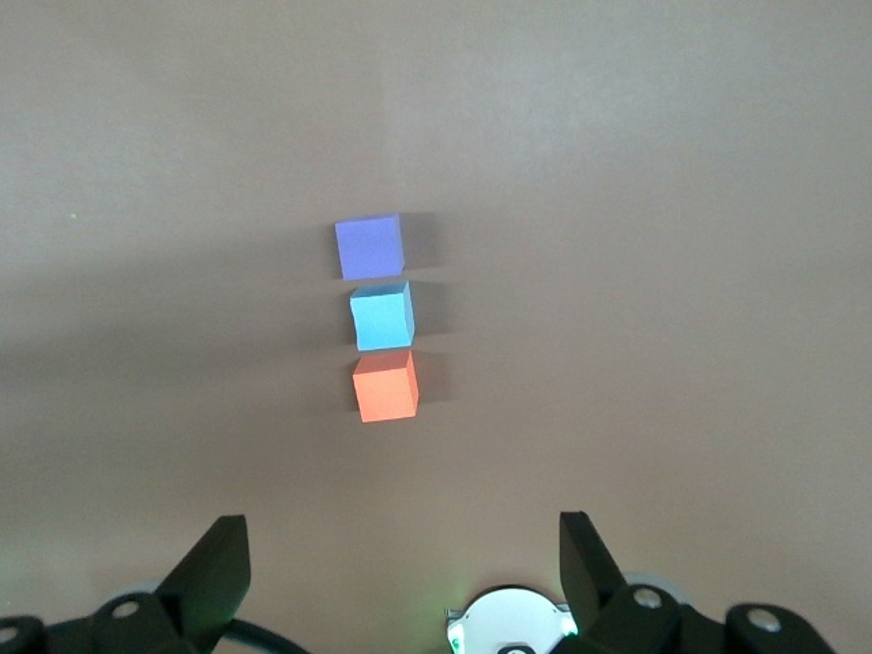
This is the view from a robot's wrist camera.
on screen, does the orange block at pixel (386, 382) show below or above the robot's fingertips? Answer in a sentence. In the picture, the orange block at pixel (386, 382) is above the robot's fingertips.
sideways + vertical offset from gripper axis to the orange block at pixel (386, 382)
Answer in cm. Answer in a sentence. To center the orange block at pixel (386, 382) on the tool axis, the gripper moves 4.4 centimeters left and 4.8 centimeters down.
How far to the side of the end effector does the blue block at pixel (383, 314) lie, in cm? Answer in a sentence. The side offset from the fingertips to the blue block at pixel (383, 314) works out to 4.6 centimeters left.
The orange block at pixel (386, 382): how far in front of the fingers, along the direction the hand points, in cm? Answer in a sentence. Along the tool axis, the orange block at pixel (386, 382) sits beyond the tool tip by 42.3 centimeters.
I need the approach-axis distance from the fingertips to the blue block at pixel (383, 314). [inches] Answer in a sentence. Counting only the direction the gripper points, the blue block at pixel (383, 314) is ahead of the jaw tips by 16.4 inches.
